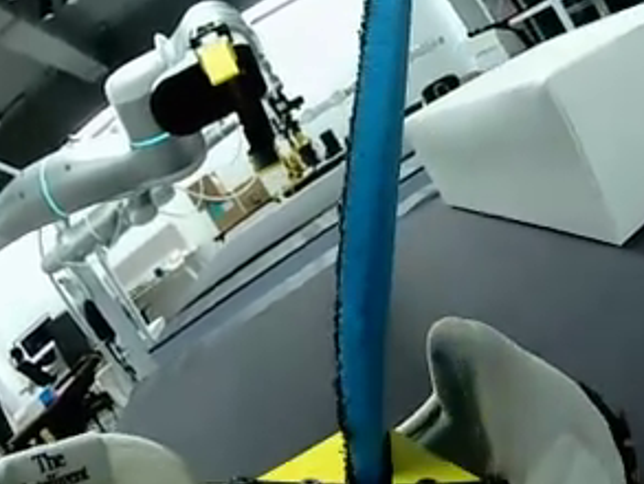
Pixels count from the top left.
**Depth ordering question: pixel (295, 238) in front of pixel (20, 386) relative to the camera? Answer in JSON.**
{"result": true}

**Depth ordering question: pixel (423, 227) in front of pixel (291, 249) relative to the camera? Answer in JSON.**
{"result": true}

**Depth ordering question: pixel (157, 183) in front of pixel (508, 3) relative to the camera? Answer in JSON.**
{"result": true}

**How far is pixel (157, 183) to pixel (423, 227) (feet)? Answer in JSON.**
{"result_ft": 1.2}

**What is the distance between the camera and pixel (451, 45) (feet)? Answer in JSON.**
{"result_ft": 14.0}

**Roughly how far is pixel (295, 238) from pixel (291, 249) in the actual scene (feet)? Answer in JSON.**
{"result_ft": 0.4}

